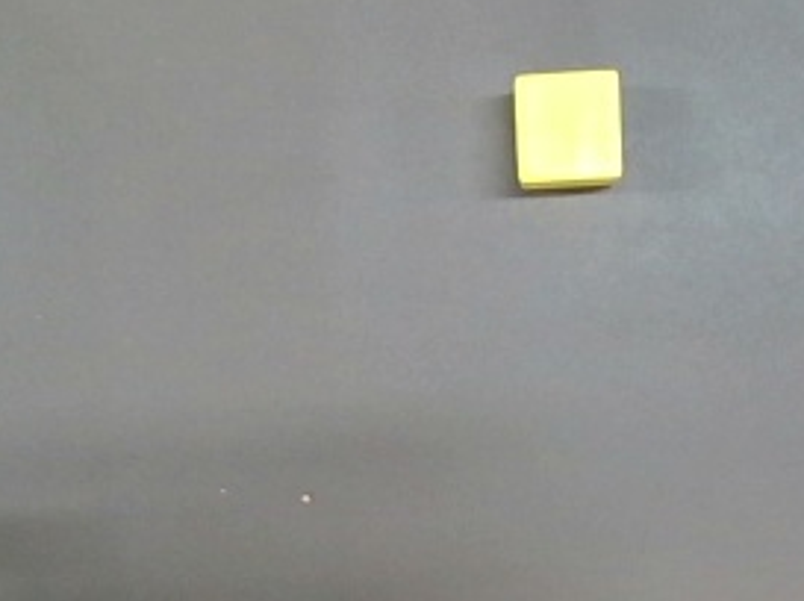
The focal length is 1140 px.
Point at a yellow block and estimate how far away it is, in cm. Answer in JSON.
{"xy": [566, 113], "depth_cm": 53.6}
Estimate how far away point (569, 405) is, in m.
0.606
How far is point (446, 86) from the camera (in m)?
0.582
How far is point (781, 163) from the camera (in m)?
0.584
